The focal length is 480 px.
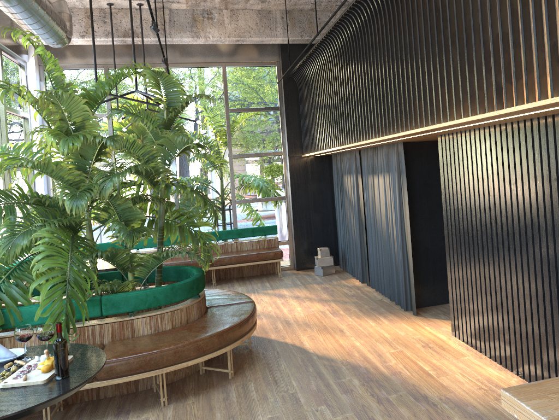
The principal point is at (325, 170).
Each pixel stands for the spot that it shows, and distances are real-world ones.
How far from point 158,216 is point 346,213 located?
370 centimetres

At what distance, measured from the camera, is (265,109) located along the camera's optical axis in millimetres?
8738

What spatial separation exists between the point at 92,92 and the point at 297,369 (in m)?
3.58

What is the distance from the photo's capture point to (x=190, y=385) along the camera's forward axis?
164 inches

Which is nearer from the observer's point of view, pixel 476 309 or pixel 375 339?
pixel 476 309

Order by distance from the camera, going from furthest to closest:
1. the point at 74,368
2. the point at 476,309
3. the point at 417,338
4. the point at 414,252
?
1. the point at 414,252
2. the point at 417,338
3. the point at 476,309
4. the point at 74,368

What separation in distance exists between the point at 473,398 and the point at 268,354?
202cm

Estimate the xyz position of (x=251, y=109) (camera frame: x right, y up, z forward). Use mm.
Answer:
(-1333, 1110, 8680)

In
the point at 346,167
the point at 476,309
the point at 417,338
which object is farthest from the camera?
the point at 346,167

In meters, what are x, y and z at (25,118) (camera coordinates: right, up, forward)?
(-4.66, 0.82, 7.52)

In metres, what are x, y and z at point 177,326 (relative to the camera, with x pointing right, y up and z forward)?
(-1.32, -1.39, 4.33)

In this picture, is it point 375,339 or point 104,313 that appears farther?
point 375,339

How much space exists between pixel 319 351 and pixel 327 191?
14.2ft

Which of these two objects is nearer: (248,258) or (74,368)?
(74,368)

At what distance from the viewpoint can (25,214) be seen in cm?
417

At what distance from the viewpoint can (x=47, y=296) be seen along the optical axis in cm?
364

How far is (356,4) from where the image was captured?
200 inches

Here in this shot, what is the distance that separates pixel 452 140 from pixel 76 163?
11.7ft

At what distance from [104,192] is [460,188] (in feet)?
10.5

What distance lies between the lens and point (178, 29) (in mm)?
7595

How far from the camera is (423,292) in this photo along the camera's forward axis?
19.4ft

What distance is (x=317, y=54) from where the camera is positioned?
7.04 meters

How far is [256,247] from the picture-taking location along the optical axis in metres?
8.54
